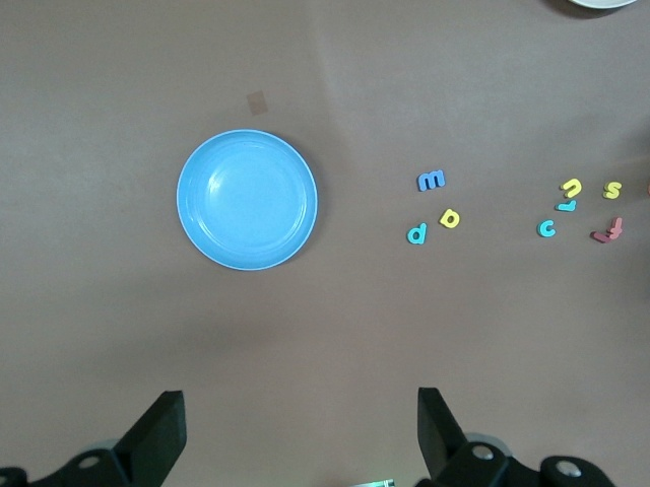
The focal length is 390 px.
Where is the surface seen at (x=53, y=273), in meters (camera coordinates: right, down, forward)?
(-0.414, 0.038, 0.588)

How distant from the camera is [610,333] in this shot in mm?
625

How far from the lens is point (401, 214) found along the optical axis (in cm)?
58.3

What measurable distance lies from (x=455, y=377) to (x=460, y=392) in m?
0.03

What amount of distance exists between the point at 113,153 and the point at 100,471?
1.828 feet

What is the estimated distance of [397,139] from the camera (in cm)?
56.3

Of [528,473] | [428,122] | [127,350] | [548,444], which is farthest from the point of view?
[548,444]

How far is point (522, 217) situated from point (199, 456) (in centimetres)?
64.2

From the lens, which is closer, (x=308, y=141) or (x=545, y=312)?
(x=308, y=141)

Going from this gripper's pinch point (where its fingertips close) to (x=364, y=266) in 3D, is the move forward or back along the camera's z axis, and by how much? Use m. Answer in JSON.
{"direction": "forward", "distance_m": 0.432}

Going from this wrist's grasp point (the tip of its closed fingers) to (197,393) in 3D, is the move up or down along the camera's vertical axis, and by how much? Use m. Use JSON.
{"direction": "down", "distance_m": 0.171}

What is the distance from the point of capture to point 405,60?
21.40 inches

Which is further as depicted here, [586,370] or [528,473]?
[586,370]

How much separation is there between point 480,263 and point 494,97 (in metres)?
0.24

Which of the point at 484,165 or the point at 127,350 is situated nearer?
the point at 484,165

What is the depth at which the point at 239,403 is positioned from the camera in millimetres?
632

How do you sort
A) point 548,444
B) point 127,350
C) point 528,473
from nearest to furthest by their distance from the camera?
point 528,473 → point 127,350 → point 548,444

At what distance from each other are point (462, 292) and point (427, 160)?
20.9cm

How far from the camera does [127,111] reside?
1.799ft

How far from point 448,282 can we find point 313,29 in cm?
41.2

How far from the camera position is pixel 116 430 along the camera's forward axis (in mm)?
637

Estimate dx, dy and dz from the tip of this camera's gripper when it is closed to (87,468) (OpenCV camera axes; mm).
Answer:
(-51, -6, -64)

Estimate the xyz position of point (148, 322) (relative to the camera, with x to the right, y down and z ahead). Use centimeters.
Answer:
(-27.7, 11.5, 60.5)

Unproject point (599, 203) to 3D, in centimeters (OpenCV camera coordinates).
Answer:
(40.7, -6.7, 58.5)

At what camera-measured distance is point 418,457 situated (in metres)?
0.66

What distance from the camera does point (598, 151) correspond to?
57.2 centimetres

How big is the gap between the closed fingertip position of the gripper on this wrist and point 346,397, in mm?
505
